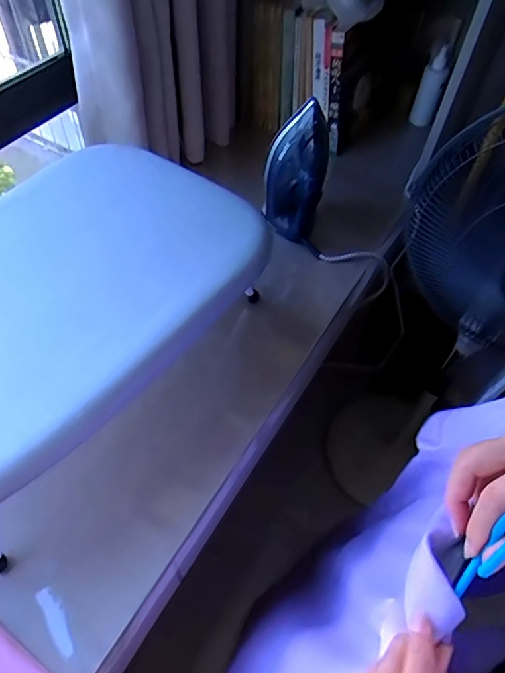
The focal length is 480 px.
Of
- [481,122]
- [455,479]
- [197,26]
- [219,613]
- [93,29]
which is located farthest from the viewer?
[219,613]

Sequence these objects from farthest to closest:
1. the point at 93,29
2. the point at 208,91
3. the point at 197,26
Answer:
the point at 208,91 → the point at 197,26 → the point at 93,29

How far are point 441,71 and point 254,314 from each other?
0.676 meters

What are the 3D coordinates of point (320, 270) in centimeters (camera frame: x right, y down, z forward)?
(12.1, -11.8, 85.5)

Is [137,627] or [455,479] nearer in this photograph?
[455,479]

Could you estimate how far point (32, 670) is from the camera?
1.584 ft

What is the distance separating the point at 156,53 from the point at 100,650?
847mm

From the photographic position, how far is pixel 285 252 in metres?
0.871

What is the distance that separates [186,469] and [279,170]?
1.634 feet

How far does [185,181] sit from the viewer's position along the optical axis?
2.164 ft

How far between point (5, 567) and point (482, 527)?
1.689 feet

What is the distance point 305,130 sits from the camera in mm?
717

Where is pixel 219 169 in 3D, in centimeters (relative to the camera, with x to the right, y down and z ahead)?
(-7.3, -36.5, 104.9)

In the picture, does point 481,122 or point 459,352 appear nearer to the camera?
point 481,122

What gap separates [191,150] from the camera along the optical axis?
0.971 m

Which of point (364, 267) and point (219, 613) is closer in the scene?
point (364, 267)

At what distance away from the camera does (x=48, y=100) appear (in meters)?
0.824

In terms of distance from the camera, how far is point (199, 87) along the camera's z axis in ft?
2.906

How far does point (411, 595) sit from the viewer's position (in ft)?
0.986

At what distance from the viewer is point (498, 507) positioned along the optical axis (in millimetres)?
280

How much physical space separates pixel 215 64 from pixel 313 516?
114.7 cm

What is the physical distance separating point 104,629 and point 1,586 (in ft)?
0.416

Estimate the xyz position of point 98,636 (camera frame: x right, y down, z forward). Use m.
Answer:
(-0.171, 0.332, 0.531)
